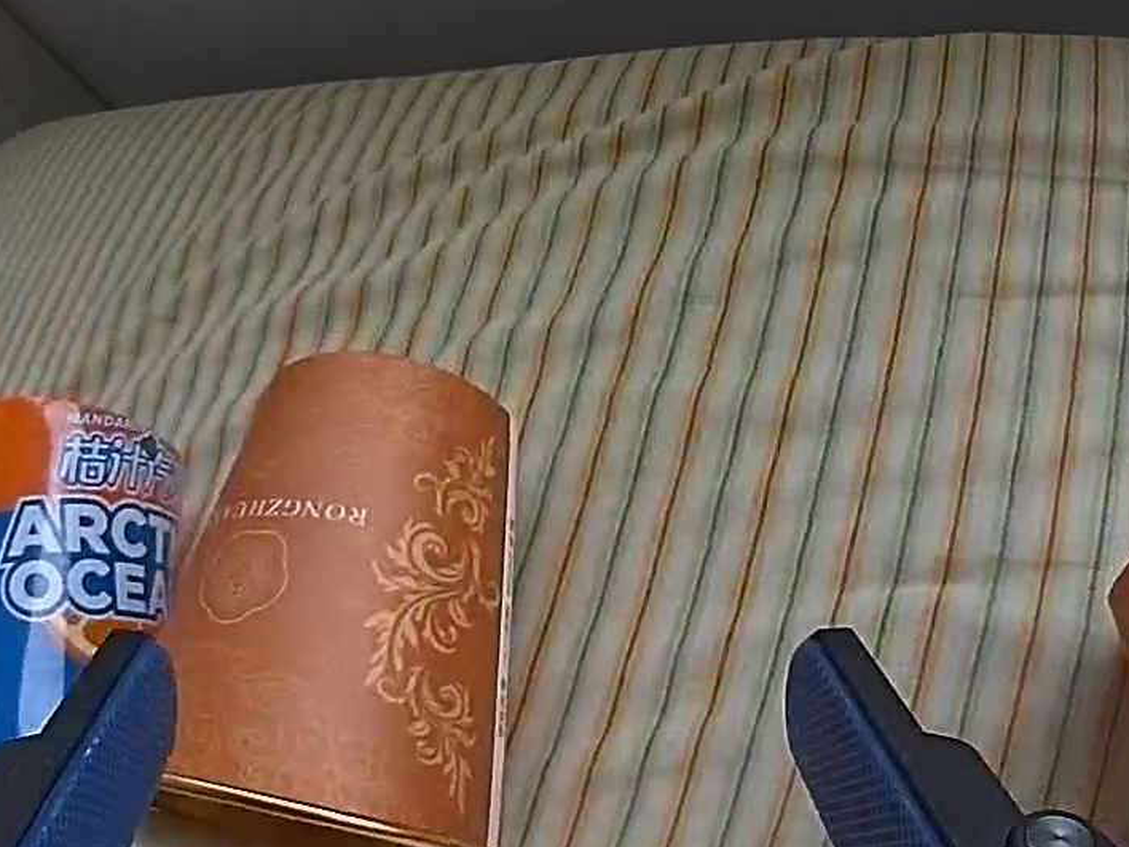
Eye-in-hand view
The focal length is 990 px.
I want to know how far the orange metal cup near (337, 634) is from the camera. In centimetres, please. 14.4 cm.
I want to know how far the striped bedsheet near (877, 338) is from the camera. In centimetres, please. 18.8 cm.
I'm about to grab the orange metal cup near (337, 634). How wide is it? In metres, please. That'd be about 0.056 m.
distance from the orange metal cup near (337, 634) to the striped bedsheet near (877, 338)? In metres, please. roughly 0.120 m
